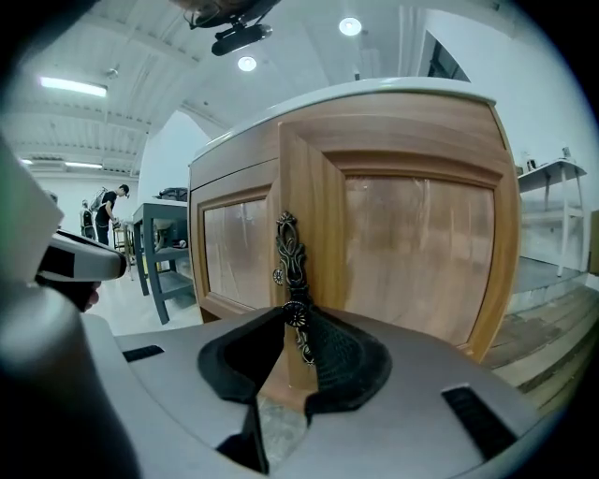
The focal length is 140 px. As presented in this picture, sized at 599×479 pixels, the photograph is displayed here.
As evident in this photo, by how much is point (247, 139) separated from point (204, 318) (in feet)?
1.396

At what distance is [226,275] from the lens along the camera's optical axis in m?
0.246

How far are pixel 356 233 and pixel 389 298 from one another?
2.75 inches

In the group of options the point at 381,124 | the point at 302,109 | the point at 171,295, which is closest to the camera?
the point at 381,124

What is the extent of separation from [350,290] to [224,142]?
0.318 m

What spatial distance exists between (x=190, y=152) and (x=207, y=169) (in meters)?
4.210

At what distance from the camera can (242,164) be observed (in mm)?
205

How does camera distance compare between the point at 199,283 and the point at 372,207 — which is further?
the point at 199,283

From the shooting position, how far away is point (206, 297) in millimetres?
278

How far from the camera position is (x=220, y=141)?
0.229 m

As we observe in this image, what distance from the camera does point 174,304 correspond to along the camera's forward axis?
2.854ft

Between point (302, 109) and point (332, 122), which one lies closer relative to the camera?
point (332, 122)

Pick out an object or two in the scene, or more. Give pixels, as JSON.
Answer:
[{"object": "ornate metal door handle", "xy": [290, 272]}]

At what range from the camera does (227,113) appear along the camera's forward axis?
4.512 meters

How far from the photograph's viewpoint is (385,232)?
0.112 m

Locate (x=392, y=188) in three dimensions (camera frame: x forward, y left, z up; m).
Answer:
(0.108, -0.083, 0.043)

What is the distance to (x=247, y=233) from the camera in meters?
0.214

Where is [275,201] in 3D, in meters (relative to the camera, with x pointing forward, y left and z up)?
(0.180, 0.030, 0.046)
